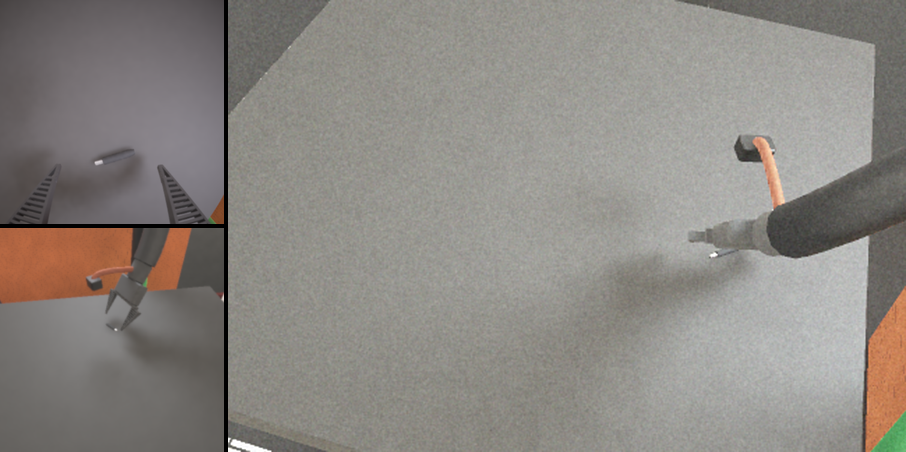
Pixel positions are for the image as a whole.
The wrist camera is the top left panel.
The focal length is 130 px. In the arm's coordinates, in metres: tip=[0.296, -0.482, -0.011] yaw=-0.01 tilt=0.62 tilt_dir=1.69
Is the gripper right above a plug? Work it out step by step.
Plug: at (115, 156)
Going straight down, the gripper lands at: (111, 161)
Gap right in the picture ≈ 0.005 m
Gap up in the picture ≈ 0.005 m
Picture right, in the arm's axes = (cos(yaw), sin(yaw)) = (cos(-0.01), sin(-0.01)) = (1.000, -0.010)
Picture up, in the arm's axes = (-sin(yaw), cos(yaw)) = (0.010, 1.000)
Move = gap right · picture right + gap up · picture up = 0.005 · (1.000, -0.010) + 0.005 · (0.010, 1.000) = (0.005, 0.005) m
Target = tip + move = (0.296, -0.482) + (0.005, 0.005) = (0.301, -0.477) m
Distance to move = √(0.005² + 0.005²) = 0.007 m
Lined up (within 0.02 m)? 0.007 < 0.02, so yes
